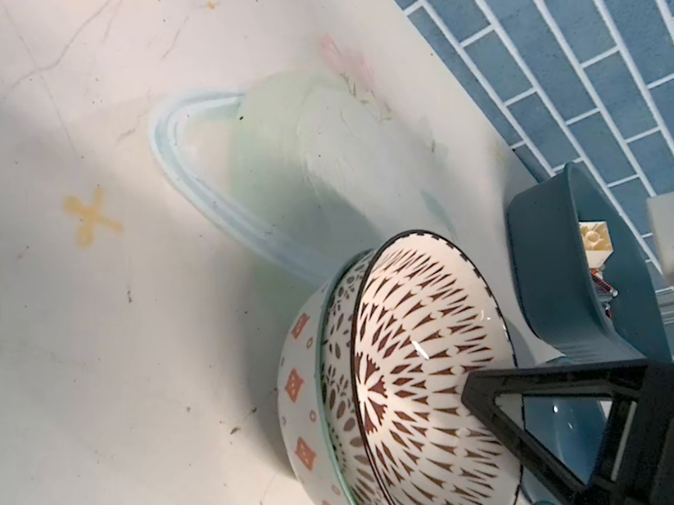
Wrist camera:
distance camera the orange-patterned bowl at (299, 419)
I need it in inches. A rough figure will do.

~8 inches

Tell me how far into the scene the point at (255, 129) sits, measured from the camera. I need it in inches. A rough figure will do.

~11 inches

please estimate depth for the point at (253, 81)
I need it in inches. A rough figure will do.

~12 inches

camera to the point at (477, 307) distance pls
I need it in inches. A rough figure will do.

~10 inches

distance camera the point at (591, 90)
I need it in inches. A rough figure will do.

~23 inches

Looking at this photo, what's the depth of the point at (344, 295)? I need it in inches. A rough figure will do.

~8 inches

